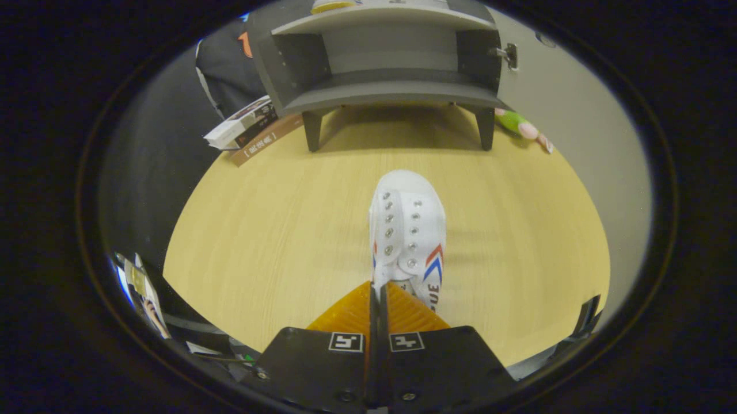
The 3D distance between the white shoe at pixel (x=407, y=230) and the toy at pixel (x=521, y=126) comes to 15.6 inches.
The distance from the camera to the white shoe at pixel (x=407, y=230) comes out to 5.7 inches.
The distance from the spot at pixel (x=283, y=125) to the spot at pixel (x=505, y=249) is 22.1 inches.
The image puts the spot at pixel (x=236, y=222) at a depth of 10.9 inches.
